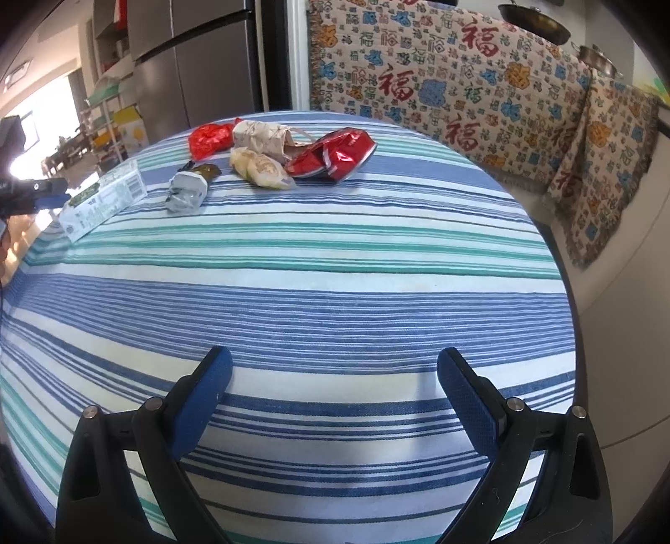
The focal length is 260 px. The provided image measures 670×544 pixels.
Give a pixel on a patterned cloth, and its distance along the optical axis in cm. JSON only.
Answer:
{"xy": [459, 75], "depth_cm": 51.5}

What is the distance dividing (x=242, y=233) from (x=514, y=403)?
7.48 inches

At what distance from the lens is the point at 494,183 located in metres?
0.256

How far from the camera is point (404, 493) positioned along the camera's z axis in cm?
8.4

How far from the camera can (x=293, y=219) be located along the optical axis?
193 mm

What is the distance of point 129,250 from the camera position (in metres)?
0.173

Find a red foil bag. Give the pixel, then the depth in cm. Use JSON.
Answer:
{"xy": [335, 157], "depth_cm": 18.5}

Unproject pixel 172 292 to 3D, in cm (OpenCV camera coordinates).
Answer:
(-10.4, 1.0, 14.7)

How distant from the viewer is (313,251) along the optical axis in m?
0.171

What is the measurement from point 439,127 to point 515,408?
2.800 feet

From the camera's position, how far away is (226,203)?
0.681 feet

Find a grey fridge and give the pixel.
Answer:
[201,62]

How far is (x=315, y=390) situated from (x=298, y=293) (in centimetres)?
5.7

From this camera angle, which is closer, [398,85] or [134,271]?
[134,271]

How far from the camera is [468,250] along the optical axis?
176 millimetres

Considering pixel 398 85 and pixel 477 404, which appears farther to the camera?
pixel 398 85

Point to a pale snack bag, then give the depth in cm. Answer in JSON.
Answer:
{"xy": [259, 169], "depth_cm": 19.8}

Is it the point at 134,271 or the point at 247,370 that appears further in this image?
the point at 134,271

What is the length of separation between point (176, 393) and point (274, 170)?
180 millimetres

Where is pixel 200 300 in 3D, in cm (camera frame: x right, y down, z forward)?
(-8.0, 1.4, 14.4)

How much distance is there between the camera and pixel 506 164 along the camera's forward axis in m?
0.666
